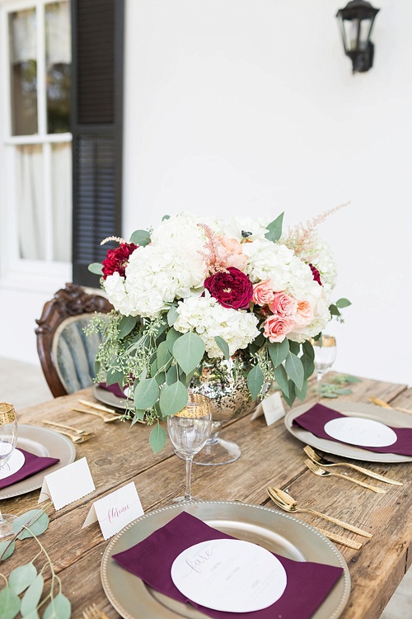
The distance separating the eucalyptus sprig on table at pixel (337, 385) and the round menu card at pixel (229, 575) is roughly 0.92 m.
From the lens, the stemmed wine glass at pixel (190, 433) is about 1.34 m away.
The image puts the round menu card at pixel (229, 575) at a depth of 1.21 m.
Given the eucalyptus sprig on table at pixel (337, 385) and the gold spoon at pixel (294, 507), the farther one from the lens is the eucalyptus sprig on table.
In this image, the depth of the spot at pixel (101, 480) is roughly 1.48 m.
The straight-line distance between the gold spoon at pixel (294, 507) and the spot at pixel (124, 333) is 0.41 m.
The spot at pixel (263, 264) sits 1.42 m from the camera.
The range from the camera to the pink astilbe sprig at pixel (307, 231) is 1.54 m.
